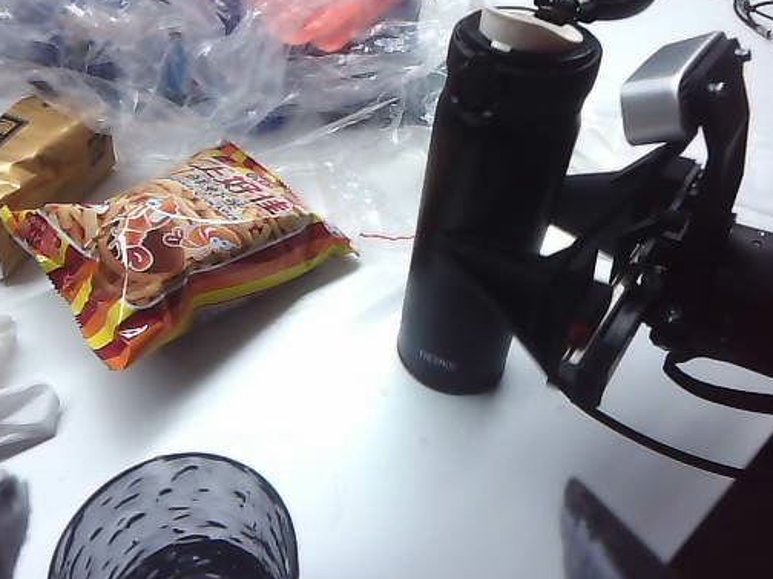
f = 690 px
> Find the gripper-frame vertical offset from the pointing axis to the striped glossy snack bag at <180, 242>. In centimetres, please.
The gripper should go 11.1cm down.
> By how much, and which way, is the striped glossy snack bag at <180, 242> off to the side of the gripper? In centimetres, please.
Maybe 8.7cm left.
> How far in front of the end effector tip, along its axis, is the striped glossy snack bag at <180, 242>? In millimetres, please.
261mm or so.
